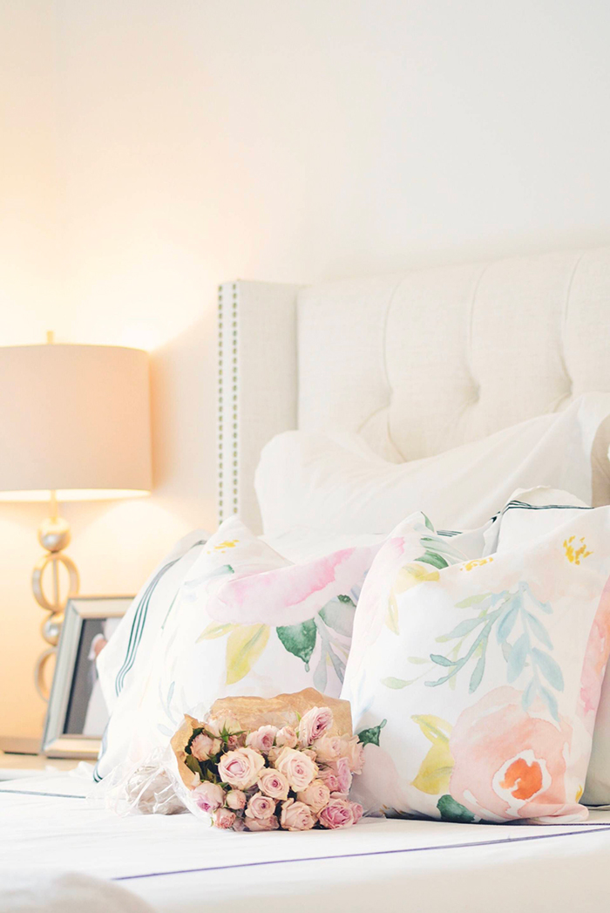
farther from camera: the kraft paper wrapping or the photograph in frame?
The photograph in frame.
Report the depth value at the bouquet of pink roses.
5.7 feet.
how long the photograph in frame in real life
0.9 feet.
